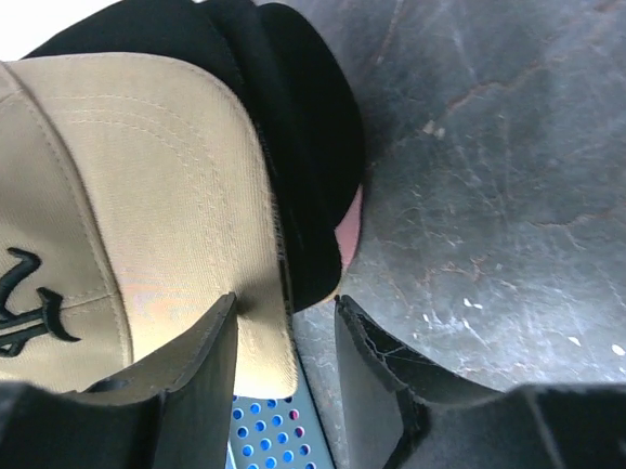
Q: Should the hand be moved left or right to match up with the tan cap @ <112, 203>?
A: Left.
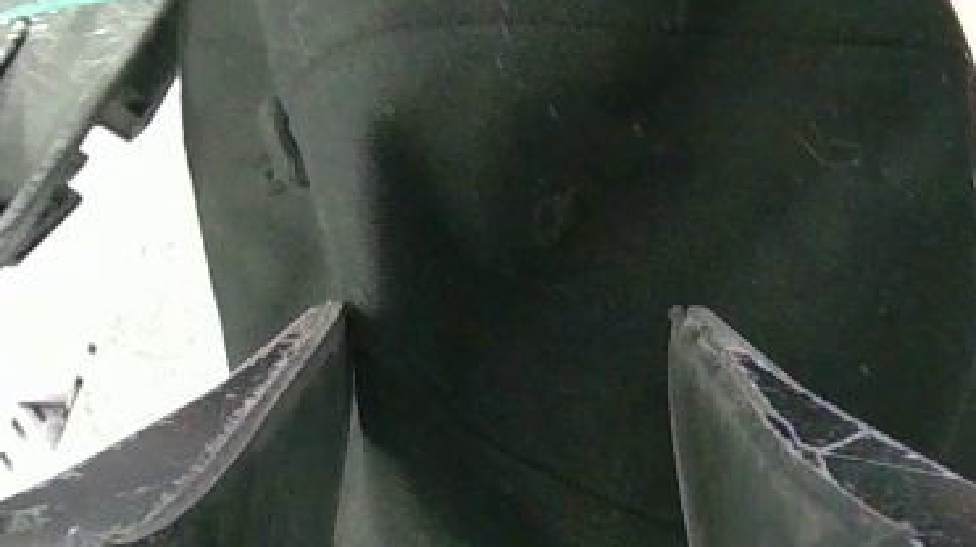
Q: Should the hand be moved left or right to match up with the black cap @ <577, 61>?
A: Right.
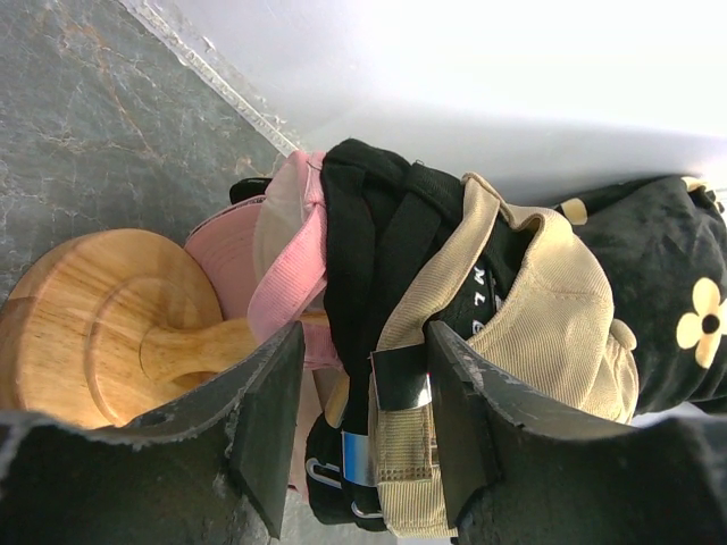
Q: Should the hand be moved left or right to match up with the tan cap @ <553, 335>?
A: Right.
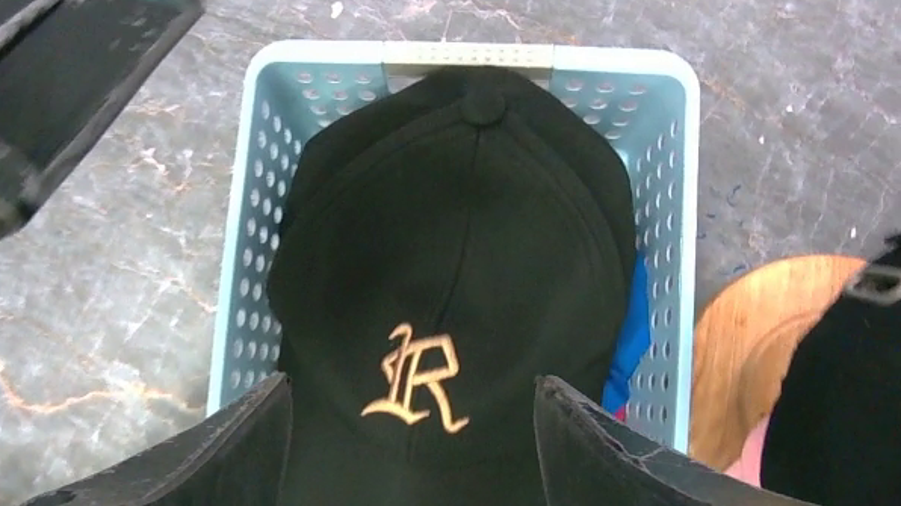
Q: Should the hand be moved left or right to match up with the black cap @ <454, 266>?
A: Right.
